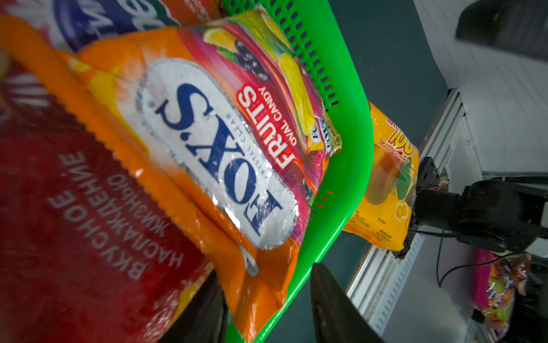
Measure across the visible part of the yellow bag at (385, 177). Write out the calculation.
Physical span: about 14.3 cm
Edge pixels: (373, 243), (396, 125)
Apparent span = sqrt((396 - 373)^2 + (243 - 125)^2) = 120 px
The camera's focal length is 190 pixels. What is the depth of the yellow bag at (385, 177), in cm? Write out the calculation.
Distance = focal length * physical span / apparent span = 190 * 14.3 / 120 = 22.6 cm
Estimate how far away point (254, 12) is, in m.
0.121
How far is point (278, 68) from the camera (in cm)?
11.2
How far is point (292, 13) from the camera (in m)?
0.144
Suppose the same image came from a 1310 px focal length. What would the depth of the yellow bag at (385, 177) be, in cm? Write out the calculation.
Distance = focal length * physical span / apparent span = 1310 * 14.3 / 120 = 156.1 cm
